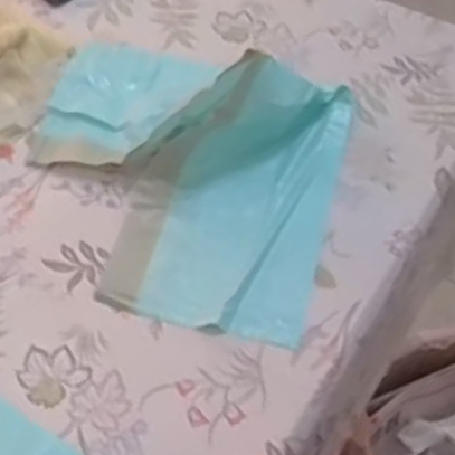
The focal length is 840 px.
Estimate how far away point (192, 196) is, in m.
0.55
